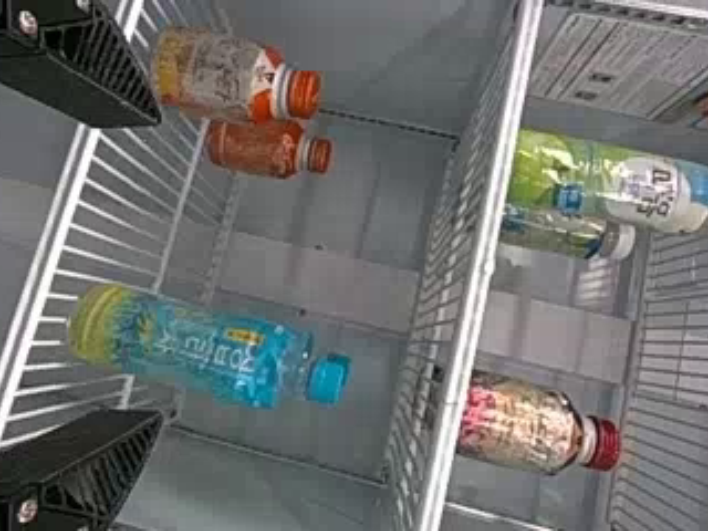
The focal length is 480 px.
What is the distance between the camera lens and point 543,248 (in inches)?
20.19

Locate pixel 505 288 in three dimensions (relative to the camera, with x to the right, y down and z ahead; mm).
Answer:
(206, 32, 662)

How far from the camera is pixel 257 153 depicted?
50.1cm

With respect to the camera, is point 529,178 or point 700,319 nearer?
point 529,178

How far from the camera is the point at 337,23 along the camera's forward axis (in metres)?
0.472

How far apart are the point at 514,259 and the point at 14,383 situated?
57.8 centimetres

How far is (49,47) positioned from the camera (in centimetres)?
12.1

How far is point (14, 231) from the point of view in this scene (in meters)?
0.653

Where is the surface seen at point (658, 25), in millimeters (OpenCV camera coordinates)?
(242, -192, 388)

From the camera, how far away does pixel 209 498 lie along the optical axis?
42.7 cm

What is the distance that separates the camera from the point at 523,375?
0.647 meters

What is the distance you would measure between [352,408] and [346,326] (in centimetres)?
11.0

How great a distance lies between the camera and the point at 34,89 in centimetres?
13.9

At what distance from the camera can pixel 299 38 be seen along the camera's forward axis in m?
0.512

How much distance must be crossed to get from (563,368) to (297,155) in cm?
43.1

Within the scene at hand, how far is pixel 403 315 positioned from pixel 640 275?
0.323 meters

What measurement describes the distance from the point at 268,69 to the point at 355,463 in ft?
1.643

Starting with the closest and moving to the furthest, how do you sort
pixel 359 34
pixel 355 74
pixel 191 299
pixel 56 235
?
pixel 56 235
pixel 359 34
pixel 355 74
pixel 191 299

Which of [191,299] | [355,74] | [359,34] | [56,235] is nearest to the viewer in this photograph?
[56,235]

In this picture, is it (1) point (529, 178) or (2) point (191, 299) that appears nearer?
(1) point (529, 178)

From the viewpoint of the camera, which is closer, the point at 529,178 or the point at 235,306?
the point at 529,178

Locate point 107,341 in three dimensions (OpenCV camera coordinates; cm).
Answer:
(-18.0, 5.6, 34.4)

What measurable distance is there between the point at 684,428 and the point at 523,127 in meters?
0.408
